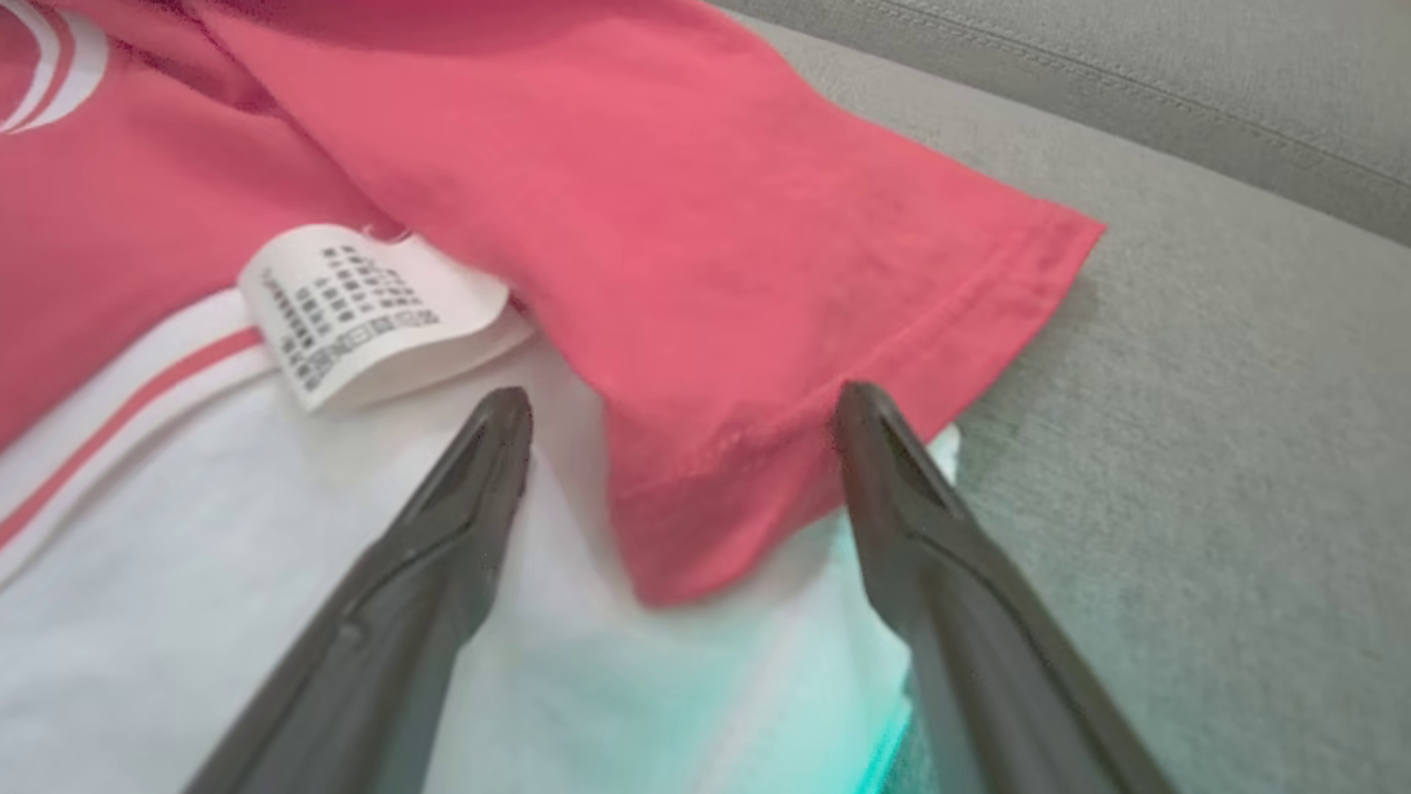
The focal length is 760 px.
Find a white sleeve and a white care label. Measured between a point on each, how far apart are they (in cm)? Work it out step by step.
White sleeve: at (145, 658), depth ≈ 9.2 cm
White care label: at (360, 323), depth ≈ 9.9 cm
Gap in the image plane ≈ 4.8 cm
Depth gap = 9.9 - 9.2 = 0.7 cm
Straight-line distance = √(gap in the image plane² + depth gap²) = √(4.8² + 0.7²) = 4.9 cm
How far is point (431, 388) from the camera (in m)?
0.110
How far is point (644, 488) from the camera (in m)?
0.095
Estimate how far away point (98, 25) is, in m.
0.174
